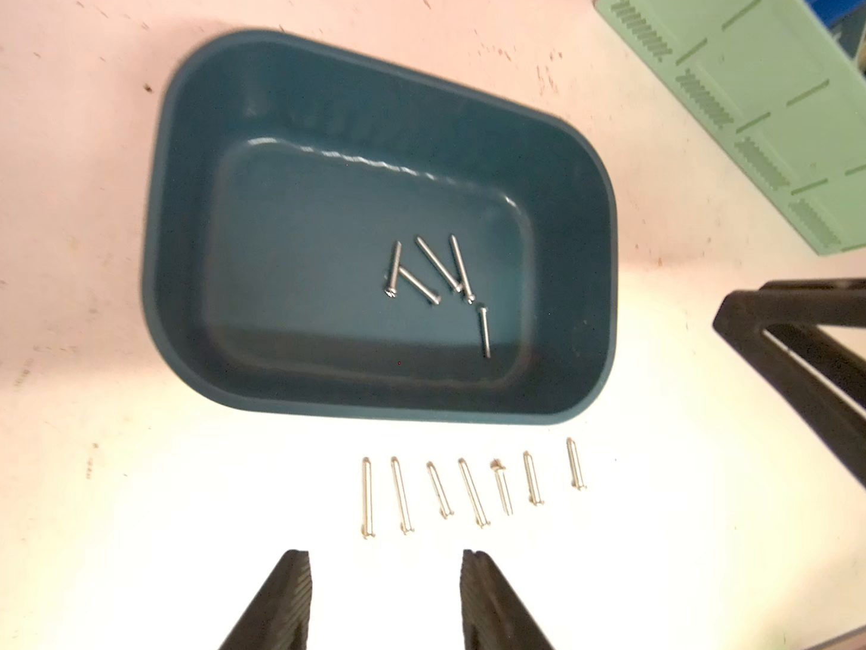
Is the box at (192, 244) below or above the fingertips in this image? The box at (192, 244) appears above the fingertips in the image.
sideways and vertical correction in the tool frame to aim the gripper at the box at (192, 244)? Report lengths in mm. It's 100 mm to the left and 38 mm up in the gripper's frame.
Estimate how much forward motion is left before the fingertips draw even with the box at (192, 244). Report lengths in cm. Looks like 15.0 cm.
